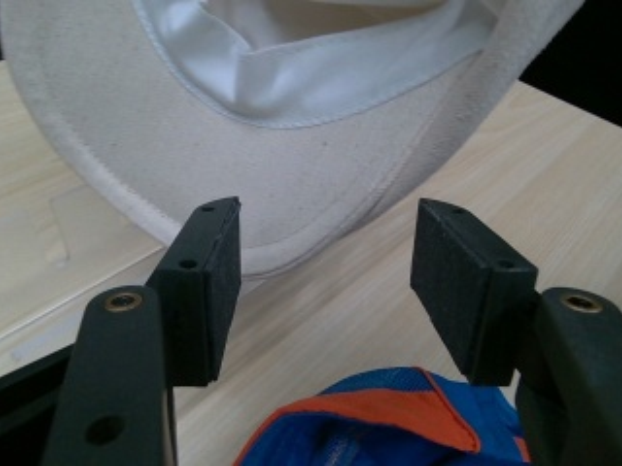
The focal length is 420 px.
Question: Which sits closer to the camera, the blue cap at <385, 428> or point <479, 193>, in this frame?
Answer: blue cap at <385, 428>

